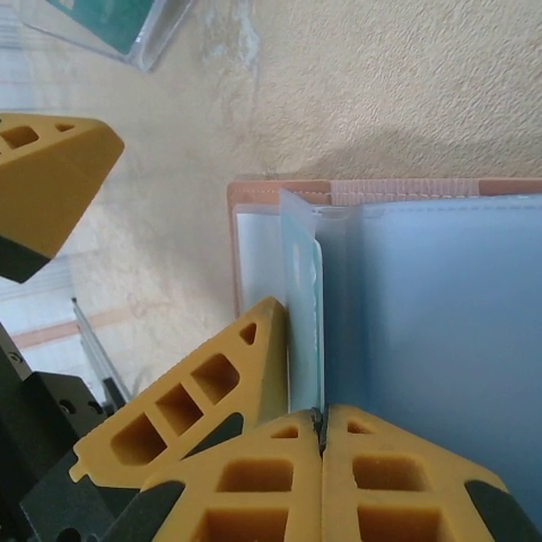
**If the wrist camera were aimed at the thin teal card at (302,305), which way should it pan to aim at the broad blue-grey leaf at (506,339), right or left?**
right

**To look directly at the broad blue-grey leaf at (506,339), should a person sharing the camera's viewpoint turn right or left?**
right

